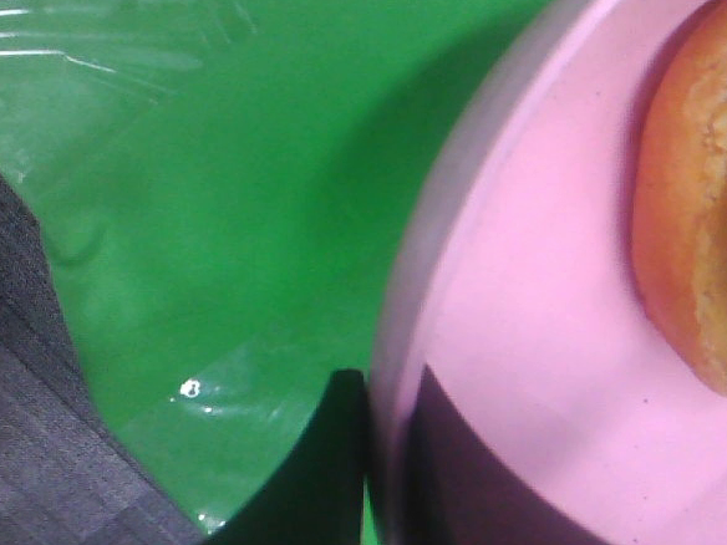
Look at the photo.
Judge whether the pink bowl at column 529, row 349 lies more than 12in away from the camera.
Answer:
nope
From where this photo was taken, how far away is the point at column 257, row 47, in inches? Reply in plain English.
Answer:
It's 7.5in away.
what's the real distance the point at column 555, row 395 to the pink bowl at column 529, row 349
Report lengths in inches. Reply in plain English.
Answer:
Around 0.6in.
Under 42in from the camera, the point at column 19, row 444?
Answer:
yep
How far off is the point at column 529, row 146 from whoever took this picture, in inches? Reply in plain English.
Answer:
Roughly 4.6in.
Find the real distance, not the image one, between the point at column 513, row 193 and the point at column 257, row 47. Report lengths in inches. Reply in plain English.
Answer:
Looks like 4.3in.
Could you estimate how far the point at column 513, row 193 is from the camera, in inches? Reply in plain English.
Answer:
About 4.7in.
